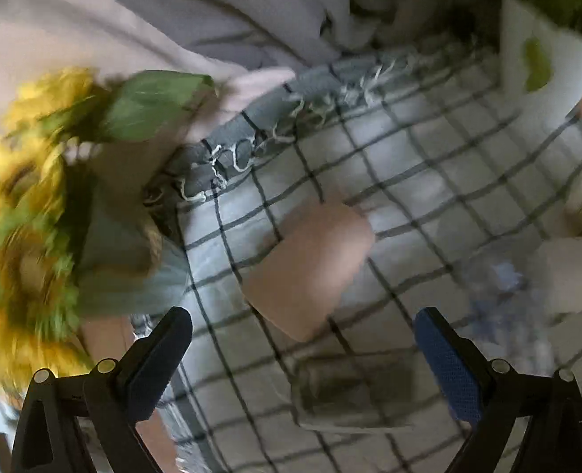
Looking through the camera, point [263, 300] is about 20.6 centimeters away.
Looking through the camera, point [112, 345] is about 32.8 centimeters away.
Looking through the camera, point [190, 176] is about 32.0 centimeters away.
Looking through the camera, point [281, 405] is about 22.4 centimeters away.
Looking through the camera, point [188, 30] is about 23.3 centimeters away.
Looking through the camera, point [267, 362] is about 24.4 centimeters away.
